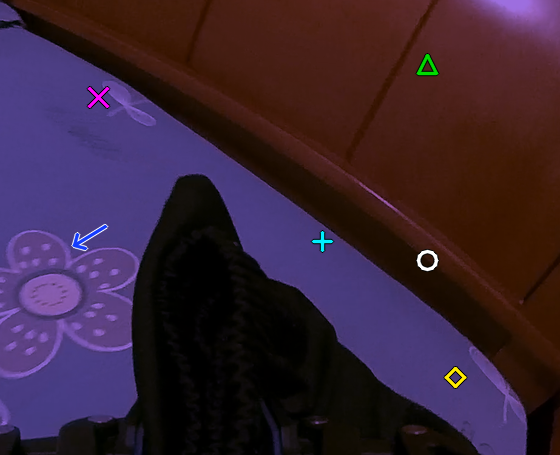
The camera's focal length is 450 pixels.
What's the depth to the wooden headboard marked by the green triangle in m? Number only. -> 0.448
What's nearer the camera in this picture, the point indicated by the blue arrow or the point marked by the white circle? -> point indicated by the blue arrow
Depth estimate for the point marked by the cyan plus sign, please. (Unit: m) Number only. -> 0.506
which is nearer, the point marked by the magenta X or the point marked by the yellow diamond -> point marked by the yellow diamond
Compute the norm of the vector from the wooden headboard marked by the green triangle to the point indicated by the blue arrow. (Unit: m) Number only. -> 0.394
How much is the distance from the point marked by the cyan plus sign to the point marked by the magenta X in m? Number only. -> 0.358
